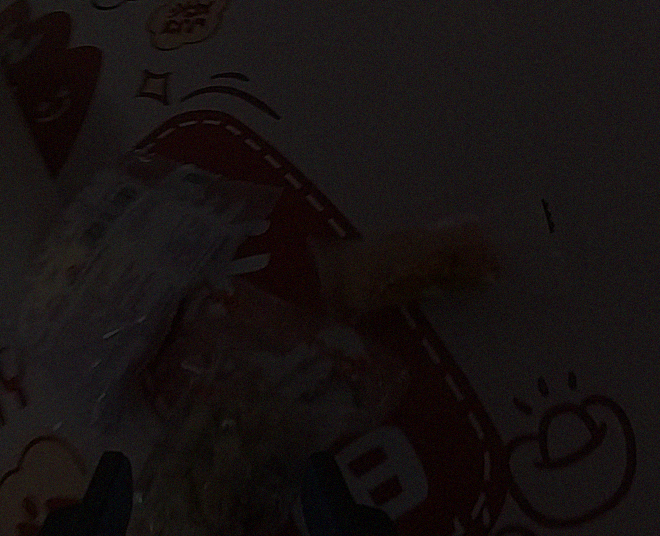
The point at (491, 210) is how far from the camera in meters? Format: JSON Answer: {"estimate_m": 0.162}
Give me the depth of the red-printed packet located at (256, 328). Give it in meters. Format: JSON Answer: {"estimate_m": 0.147}
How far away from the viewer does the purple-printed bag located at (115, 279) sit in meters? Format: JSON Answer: {"estimate_m": 0.147}
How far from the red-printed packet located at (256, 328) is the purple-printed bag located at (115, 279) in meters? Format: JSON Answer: {"estimate_m": 0.048}
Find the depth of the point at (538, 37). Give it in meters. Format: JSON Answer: {"estimate_m": 0.182}
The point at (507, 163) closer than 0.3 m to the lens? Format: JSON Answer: {"estimate": true}
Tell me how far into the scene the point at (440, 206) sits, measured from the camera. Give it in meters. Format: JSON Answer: {"estimate_m": 0.167}
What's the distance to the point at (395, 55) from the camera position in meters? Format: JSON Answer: {"estimate_m": 0.195}
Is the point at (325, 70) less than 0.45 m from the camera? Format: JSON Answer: {"estimate": true}
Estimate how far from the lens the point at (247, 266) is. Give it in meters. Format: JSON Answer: {"estimate_m": 0.176}
